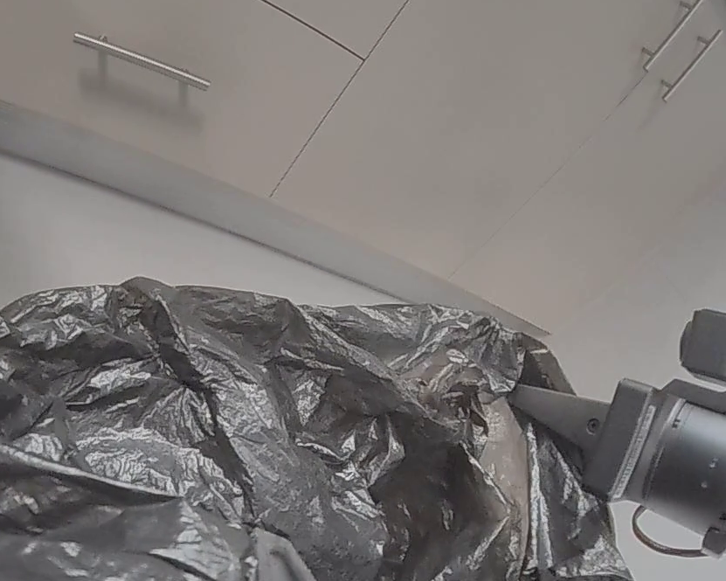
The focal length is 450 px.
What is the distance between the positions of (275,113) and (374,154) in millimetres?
149

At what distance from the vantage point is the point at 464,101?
586 millimetres

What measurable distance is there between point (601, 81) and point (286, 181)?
1.572 ft

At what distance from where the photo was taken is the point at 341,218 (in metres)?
0.67

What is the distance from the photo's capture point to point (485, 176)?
2.265ft

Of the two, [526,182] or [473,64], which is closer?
[473,64]

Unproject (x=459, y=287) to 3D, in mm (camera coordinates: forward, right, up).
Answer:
(883, 184, 5)

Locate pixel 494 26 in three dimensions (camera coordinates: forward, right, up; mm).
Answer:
(518, 172, 315)

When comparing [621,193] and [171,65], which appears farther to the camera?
[621,193]

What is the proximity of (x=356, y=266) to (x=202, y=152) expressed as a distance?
1.263ft

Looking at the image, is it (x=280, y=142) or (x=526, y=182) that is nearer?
(x=280, y=142)

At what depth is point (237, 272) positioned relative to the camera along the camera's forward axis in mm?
648

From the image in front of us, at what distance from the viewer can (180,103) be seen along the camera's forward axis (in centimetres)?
47.4

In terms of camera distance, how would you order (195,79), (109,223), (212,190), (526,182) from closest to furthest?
(195,79) < (109,223) < (212,190) < (526,182)

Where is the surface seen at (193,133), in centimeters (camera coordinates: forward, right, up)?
(50.7, -19.8, 19.5)

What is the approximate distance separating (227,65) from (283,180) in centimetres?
17.4

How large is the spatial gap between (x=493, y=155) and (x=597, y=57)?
0.20 metres

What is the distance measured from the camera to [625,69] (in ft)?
2.00

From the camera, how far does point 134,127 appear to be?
476mm

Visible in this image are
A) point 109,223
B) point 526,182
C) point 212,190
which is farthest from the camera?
point 526,182

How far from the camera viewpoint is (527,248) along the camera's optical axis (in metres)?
0.84

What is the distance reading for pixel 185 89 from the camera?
0.46m

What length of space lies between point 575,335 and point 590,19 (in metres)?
0.70
